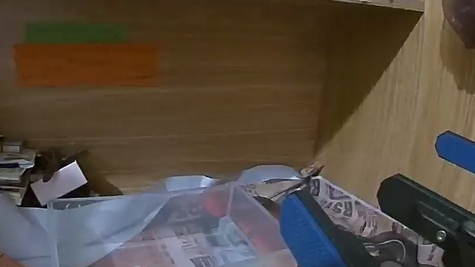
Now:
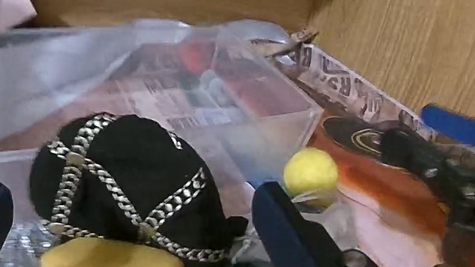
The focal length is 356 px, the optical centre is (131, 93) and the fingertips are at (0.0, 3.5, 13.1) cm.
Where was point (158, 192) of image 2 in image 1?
out of view
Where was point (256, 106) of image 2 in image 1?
[261, 243]
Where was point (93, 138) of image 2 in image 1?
out of view
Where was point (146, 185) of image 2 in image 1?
out of view
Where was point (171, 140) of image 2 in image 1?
out of view
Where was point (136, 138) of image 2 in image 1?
out of view
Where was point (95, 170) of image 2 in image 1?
out of view
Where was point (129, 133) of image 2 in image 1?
out of view
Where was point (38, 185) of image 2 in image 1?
out of view
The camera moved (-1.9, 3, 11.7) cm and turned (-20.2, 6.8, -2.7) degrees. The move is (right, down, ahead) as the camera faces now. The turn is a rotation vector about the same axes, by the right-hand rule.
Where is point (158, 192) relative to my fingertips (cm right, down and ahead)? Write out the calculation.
In image 1: out of view, so can't triangulate
Depth by eye ≈ 14.5 cm
Right of the camera ≈ 1.1 cm
Down from the camera ≈ 4.2 cm
From the fingertips = (right, down, depth) - fingertips = (1.1, 4.2, 14.5) - (0.0, 3.5, 13.1) = (1.1, 0.7, 1.4) cm
Between the fingers? maybe
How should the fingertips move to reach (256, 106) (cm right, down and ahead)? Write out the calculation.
In image 1: (261, 243)
Lens distortion: too large to triangulate
Depth by eye ≈ 33.3 cm
Right of the camera ≈ 12.2 cm
Down from the camera ≈ 1.3 cm
From the fingertips = (right, down, depth) - fingertips = (12.2, 1.3, 33.3) - (0.0, 3.5, 13.1) = (12.2, -2.2, 20.2) cm
Between the fingers? no
